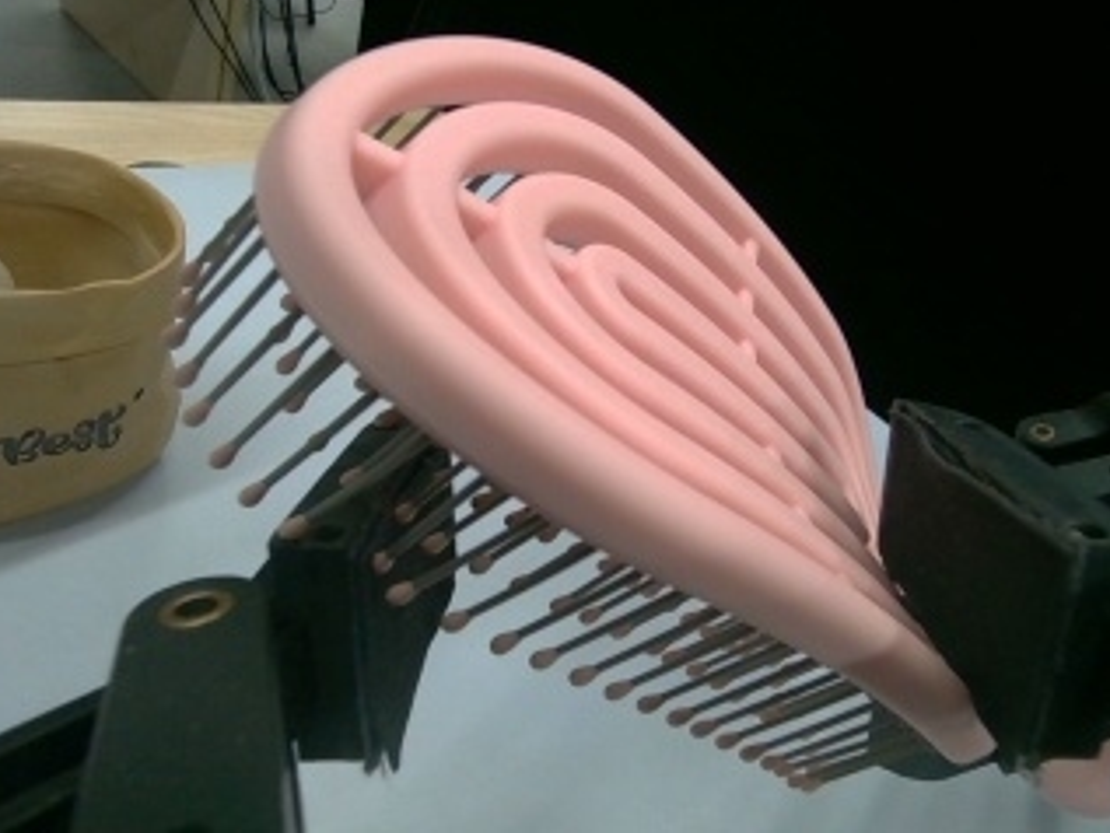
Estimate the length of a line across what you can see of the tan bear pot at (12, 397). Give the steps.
Physical size ≈ 9.7 cm
Edge pixels: (17, 145), (17, 516)
Apparent size = 516 - 145 = 371 px
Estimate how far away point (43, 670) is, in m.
0.18
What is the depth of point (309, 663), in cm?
7.5
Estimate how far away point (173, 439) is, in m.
0.24
